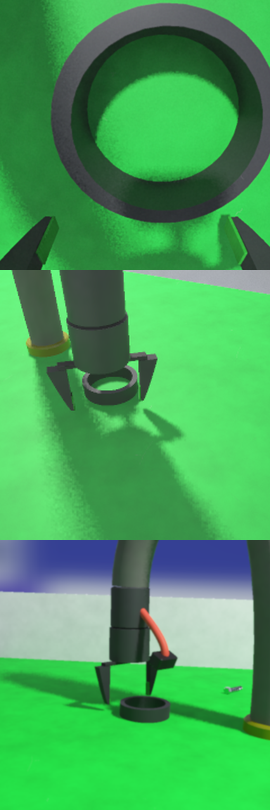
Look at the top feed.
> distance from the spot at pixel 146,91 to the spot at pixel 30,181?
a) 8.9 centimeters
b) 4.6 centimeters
a
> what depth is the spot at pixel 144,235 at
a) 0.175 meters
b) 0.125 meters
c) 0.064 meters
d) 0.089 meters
b
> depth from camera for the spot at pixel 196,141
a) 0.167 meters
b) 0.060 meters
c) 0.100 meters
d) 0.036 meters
c
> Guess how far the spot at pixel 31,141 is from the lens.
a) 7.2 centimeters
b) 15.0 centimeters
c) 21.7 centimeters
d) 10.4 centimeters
d
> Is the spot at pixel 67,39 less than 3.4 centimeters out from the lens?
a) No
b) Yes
a
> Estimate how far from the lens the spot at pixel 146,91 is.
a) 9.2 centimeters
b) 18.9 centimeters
a
